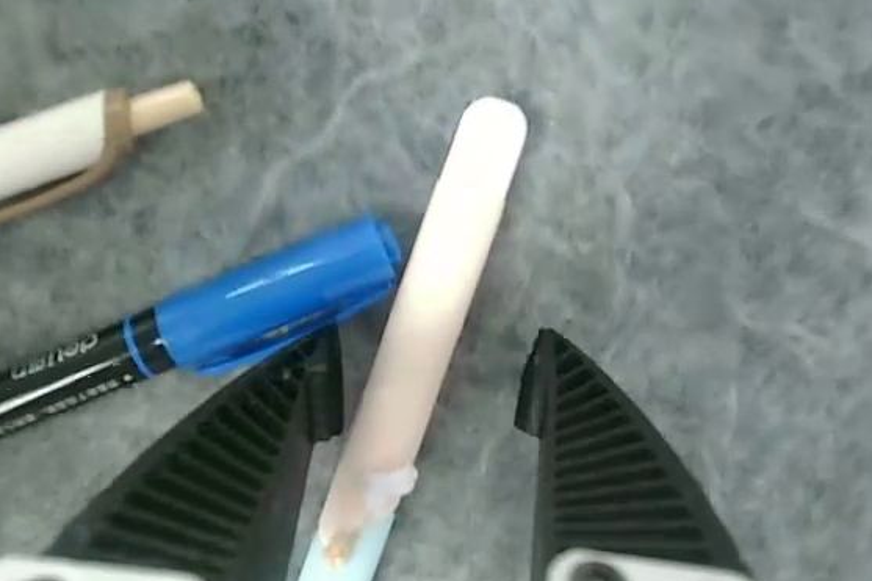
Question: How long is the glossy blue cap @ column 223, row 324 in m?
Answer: 0.042m

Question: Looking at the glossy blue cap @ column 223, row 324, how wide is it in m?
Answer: 0.016m

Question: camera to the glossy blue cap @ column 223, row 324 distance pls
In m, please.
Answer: 0.117m

